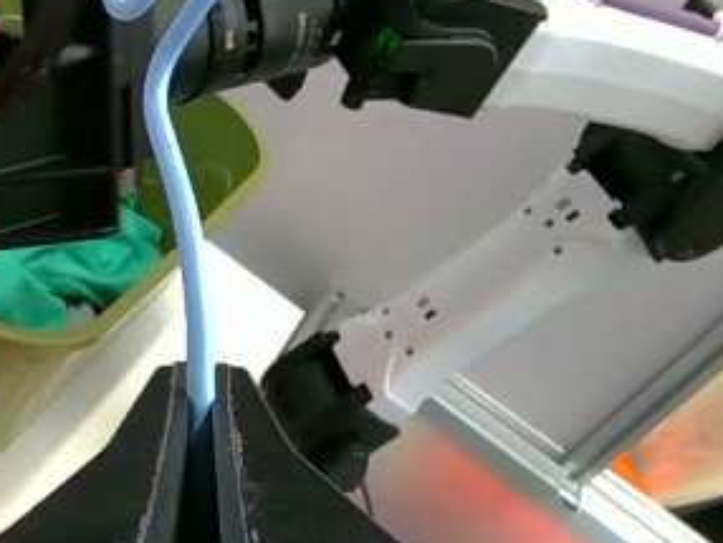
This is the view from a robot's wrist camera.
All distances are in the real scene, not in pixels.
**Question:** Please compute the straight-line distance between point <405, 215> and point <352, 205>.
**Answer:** approximately 5.1 centimetres

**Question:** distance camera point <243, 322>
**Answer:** approximately 90.0 centimetres

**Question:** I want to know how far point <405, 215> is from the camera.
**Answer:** approximately 95.1 centimetres

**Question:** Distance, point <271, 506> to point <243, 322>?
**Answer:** approximately 81.7 centimetres

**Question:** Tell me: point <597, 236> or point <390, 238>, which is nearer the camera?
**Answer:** point <597, 236>

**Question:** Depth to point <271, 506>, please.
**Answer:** approximately 8.9 centimetres

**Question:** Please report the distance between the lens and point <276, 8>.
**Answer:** approximately 36.7 centimetres

